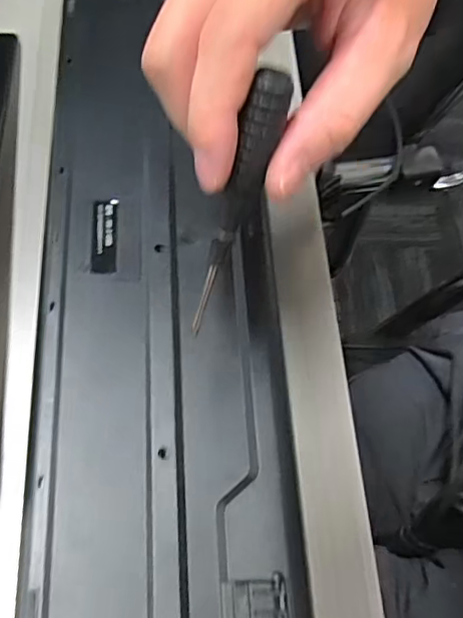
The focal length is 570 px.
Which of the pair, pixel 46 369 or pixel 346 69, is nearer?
pixel 346 69

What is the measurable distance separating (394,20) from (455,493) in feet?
0.967

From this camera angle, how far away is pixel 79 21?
0.399m

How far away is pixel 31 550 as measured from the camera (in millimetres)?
240

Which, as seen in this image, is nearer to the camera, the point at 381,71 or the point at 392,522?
the point at 381,71

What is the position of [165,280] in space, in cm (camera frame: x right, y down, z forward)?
(-3.7, -1.4, 31.0)

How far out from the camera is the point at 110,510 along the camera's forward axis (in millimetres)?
251

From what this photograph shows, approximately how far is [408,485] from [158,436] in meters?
0.269

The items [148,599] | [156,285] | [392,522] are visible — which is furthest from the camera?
[392,522]

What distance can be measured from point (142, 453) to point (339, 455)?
0.104m

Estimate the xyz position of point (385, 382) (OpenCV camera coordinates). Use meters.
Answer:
(0.137, 0.069, 0.542)

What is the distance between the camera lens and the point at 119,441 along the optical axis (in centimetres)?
26.5

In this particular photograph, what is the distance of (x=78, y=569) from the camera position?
23.7 centimetres

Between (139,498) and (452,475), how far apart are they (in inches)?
10.49

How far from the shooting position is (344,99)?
19.8 centimetres

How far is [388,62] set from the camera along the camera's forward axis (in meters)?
0.202

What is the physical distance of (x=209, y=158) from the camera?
19.0cm

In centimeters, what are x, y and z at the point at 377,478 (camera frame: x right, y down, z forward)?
(11.9, 14.3, 48.9)

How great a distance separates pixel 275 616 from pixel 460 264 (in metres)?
1.164

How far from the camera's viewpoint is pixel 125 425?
0.883 feet

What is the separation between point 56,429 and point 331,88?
18.3cm

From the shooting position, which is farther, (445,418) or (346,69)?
(445,418)

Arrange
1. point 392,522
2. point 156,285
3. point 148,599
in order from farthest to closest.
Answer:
point 392,522 > point 156,285 > point 148,599
